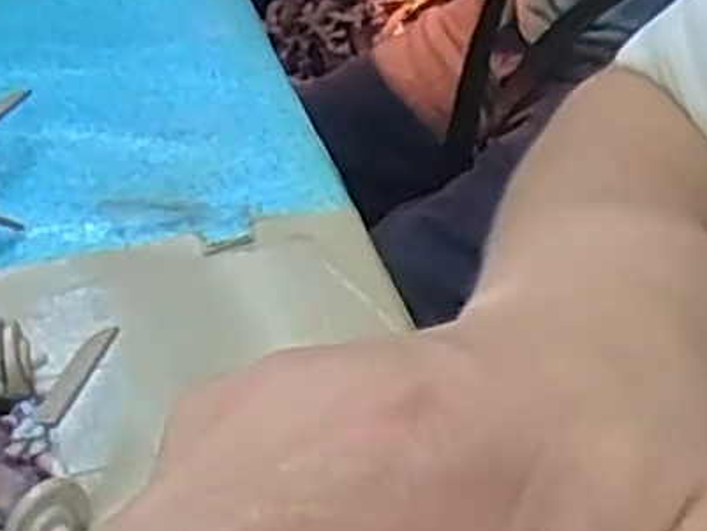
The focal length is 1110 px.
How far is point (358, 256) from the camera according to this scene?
0.427 meters

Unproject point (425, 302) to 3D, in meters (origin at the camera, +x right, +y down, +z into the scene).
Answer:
(0.045, 0.023, 0.713)

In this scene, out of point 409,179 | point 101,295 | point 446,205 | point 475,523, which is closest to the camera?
point 475,523

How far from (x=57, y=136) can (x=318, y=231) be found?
0.498 feet

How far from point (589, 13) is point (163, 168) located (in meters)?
0.385

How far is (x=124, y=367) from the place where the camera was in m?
0.388

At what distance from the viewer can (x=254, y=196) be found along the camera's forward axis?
1.549 feet

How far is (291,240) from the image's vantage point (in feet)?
1.447

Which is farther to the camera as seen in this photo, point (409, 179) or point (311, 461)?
point (409, 179)

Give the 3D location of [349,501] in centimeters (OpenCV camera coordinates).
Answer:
(0.0, 2.4, 11.5)

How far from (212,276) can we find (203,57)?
0.616ft

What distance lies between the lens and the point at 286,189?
477 millimetres

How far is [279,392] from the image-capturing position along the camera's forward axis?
136 mm

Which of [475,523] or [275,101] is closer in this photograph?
[475,523]

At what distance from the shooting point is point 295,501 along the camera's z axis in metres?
0.114

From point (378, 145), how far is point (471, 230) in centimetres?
16.8

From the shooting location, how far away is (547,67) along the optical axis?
78.7 centimetres

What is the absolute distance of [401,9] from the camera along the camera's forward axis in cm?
124.5

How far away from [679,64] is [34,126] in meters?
0.318

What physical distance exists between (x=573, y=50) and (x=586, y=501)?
2.243 feet

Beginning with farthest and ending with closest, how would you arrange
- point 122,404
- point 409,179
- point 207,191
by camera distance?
point 409,179, point 207,191, point 122,404

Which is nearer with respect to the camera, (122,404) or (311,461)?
(311,461)

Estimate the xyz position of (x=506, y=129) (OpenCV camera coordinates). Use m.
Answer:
(0.107, -0.095, 0.789)
